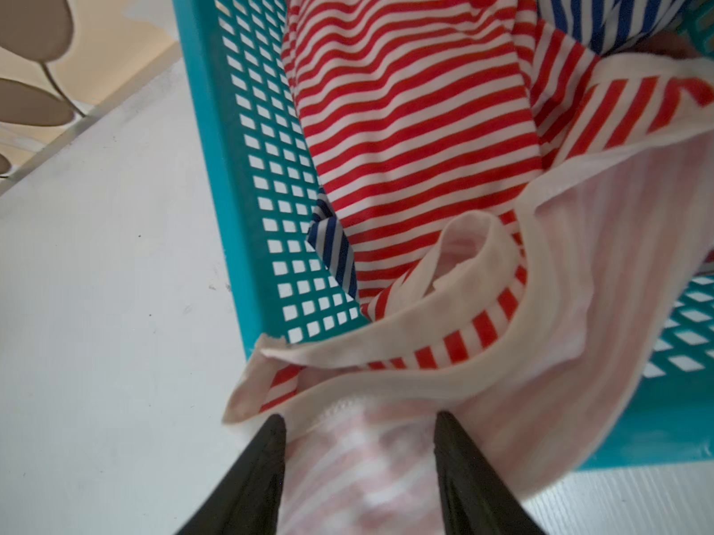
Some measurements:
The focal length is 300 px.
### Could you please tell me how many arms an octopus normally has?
Eight arms

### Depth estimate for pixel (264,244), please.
Approximately 0.141 meters.

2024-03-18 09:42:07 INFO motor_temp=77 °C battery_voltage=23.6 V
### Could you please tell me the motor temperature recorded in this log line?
The recorded motor temperature is 77 °C.

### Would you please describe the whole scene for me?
A teal plastic basket with a grid of holes sits on a white surface and holds striped fabric, mostly red and white with some dark blue and white. Part of the red and white fabric hangs over the near edge of the basket, close to two dark gripper fingers. A patterned surface with brownish leaf-like shapes shows in the top left corner.

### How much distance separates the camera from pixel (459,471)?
Approximately 0.065 meters.

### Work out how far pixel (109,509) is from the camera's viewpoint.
Approximately 0.308 meters.

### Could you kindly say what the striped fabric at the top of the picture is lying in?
A teal plastic basket

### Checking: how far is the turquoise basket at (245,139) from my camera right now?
Approximately 0.148 meters.

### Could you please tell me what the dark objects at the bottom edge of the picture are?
They appear to be the two dark fingers of the gripper.

